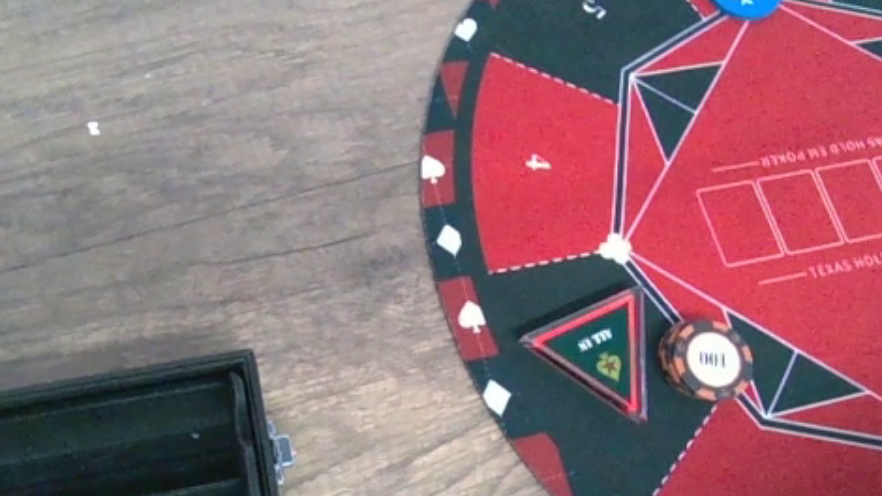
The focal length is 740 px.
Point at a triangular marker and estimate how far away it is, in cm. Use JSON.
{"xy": [592, 344], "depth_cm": 36.6}
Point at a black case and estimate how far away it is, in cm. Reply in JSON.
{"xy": [128, 485], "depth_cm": 32.4}
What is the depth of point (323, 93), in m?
0.405
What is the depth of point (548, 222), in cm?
38.7
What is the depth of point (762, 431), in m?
0.360
